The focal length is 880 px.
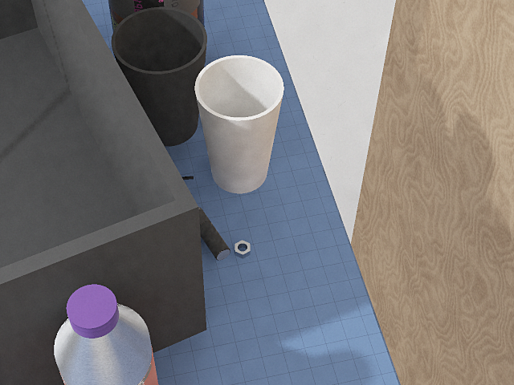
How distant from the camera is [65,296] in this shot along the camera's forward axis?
1.883ft

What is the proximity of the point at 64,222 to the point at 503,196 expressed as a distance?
1.506 feet

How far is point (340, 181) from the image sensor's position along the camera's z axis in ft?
5.84

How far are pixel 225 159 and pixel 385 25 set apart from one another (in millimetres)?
1401

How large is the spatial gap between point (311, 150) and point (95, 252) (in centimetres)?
31.3

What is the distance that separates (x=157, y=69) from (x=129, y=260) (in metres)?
0.29

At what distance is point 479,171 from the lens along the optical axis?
0.98 m

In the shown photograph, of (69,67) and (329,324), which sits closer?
(329,324)

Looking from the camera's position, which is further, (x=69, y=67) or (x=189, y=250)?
(x=69, y=67)

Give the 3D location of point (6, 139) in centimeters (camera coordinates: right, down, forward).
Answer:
(-23.2, -4.9, 81.5)

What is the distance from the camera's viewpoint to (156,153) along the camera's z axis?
23.35 inches

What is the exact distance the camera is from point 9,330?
574mm

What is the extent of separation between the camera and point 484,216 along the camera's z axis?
0.99 meters

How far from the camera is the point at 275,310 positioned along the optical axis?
716 millimetres

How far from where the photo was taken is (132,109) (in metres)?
0.62

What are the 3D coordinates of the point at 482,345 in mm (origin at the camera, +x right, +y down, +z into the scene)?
(272, 185, 1066)

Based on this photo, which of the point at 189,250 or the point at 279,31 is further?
the point at 279,31
